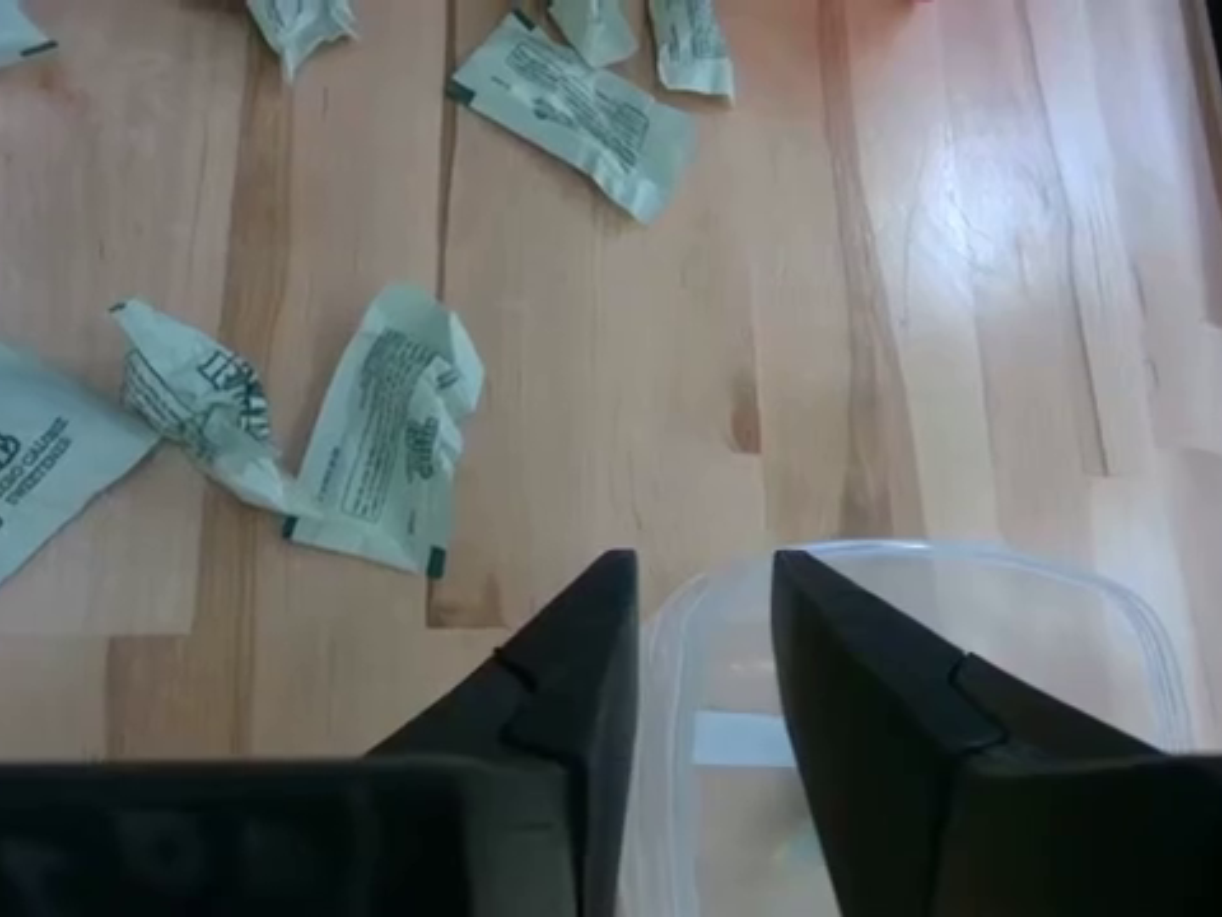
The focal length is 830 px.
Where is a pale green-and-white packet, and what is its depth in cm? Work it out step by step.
Pixel: (403, 396)
Edge pixels: (362, 556), (429, 295)
Apparent size = √((429 − 362)² + (556 − 295)²) = 269 px
Physical size ≈ 5.8 cm
Distance = focal length × physical size / apparent size = 830 × 5.8 / 269 = 17.9 cm
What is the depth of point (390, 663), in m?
0.17
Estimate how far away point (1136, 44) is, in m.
0.35
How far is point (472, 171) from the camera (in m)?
0.20
